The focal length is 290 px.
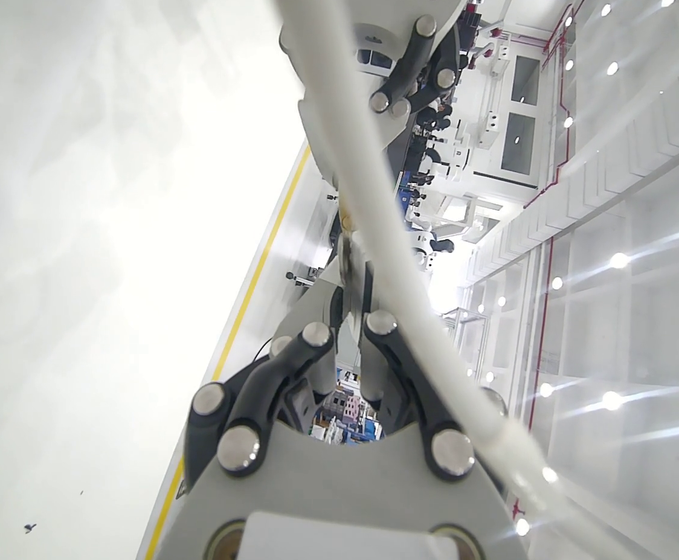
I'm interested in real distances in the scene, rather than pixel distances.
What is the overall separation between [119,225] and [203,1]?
223mm

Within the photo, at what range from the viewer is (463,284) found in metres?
6.59

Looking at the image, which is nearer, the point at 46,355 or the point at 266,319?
the point at 46,355

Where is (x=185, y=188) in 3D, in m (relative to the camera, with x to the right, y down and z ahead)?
(-0.163, -0.098, 0.303)

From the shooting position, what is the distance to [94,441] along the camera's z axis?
288 millimetres

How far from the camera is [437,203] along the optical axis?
6005mm

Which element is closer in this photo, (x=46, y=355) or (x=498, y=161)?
(x=46, y=355)

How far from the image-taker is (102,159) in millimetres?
210

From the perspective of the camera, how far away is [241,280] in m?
0.48

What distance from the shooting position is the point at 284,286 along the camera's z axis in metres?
2.73

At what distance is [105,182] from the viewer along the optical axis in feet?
0.72

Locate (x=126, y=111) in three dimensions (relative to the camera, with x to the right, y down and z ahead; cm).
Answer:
(-16.9, -13.3, 21.3)

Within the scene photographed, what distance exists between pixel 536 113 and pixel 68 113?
7.82 m

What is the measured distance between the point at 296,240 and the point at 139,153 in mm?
2458

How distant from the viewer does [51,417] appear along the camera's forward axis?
0.23 meters

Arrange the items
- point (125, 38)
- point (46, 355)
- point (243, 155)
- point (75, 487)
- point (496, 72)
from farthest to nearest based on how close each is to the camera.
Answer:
point (496, 72) → point (243, 155) → point (75, 487) → point (46, 355) → point (125, 38)

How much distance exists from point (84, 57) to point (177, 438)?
0.47m
